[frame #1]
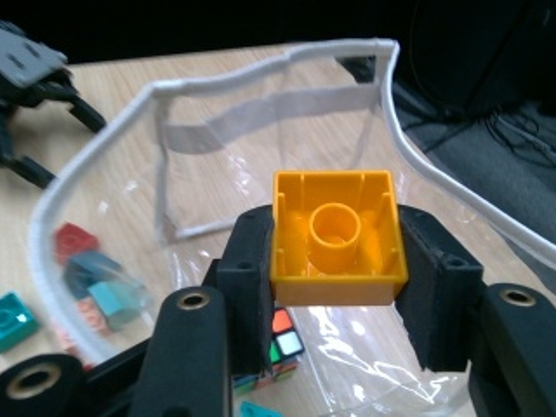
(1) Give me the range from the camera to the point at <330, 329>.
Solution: 13.6 in.
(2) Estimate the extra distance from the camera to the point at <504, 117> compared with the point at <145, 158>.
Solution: 52.0 in.
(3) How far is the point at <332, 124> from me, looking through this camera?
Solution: 21.1 in.
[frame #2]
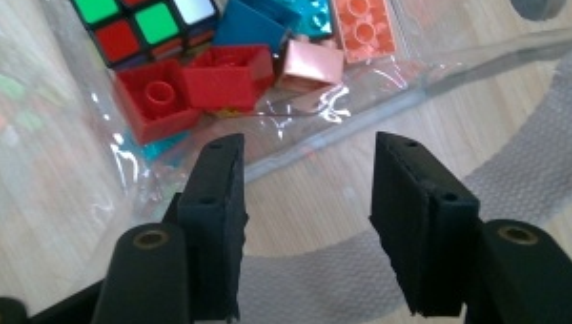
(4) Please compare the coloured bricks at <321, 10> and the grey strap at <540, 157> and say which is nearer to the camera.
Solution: The grey strap.
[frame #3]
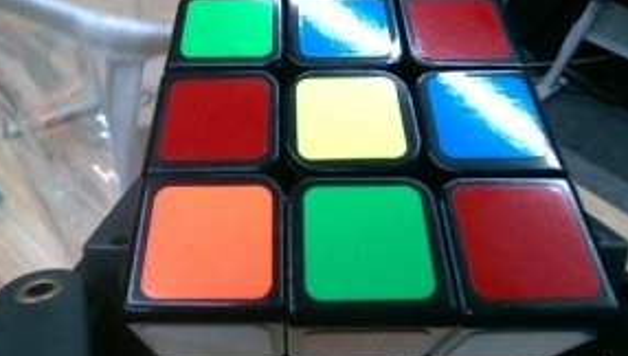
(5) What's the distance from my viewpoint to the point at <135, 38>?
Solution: 4.5 in.
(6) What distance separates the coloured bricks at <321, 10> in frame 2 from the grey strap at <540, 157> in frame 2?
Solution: 6.2 in.
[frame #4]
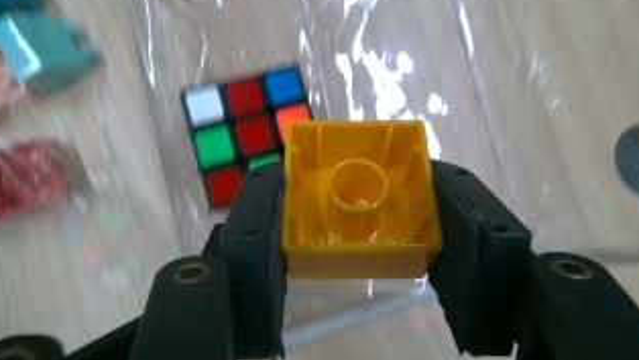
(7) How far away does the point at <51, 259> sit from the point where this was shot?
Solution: 9.2 in.
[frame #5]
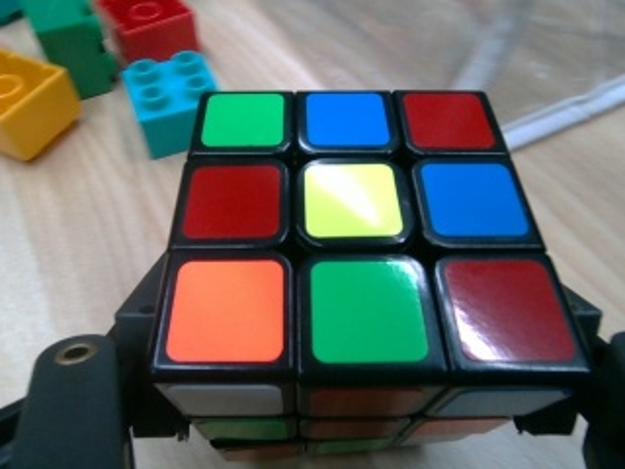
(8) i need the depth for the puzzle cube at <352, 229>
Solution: 2.6 in.
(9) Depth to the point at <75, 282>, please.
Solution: 5.0 in.
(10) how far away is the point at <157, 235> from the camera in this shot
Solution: 5.5 in.
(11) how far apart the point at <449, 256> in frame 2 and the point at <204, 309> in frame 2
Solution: 1.7 in.
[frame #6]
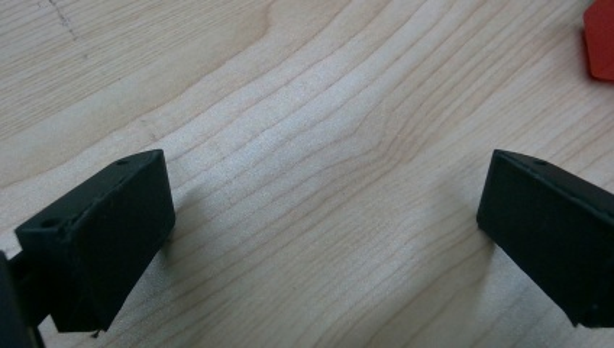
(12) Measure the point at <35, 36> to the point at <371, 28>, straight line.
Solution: 5.1 in.
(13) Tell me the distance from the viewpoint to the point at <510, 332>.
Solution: 3.5 in.
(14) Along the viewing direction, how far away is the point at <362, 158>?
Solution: 4.1 in.
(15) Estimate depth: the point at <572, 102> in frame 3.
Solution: 74.4 in.
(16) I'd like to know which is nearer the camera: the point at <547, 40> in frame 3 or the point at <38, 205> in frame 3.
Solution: The point at <38, 205> in frame 3.
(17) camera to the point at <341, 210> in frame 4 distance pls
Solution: 3.6 in.
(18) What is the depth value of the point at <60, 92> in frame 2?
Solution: 8.8 in.
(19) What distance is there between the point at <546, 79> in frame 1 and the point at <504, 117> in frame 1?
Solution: 9.7 in.
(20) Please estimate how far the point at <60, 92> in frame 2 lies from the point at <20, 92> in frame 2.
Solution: 0.8 in.
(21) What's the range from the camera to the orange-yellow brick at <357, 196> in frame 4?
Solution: 3.9 in.
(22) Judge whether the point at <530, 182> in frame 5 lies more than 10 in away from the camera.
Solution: Nope.
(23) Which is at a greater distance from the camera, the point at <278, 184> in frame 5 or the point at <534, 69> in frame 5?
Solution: The point at <534, 69> in frame 5.
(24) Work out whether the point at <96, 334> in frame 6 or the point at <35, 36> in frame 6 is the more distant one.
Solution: The point at <35, 36> in frame 6.
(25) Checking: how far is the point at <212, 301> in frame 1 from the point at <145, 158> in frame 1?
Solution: 16.3 in.
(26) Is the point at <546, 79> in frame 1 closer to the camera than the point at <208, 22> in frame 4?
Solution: Nope.
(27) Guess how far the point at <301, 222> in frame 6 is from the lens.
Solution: 3.8 in.
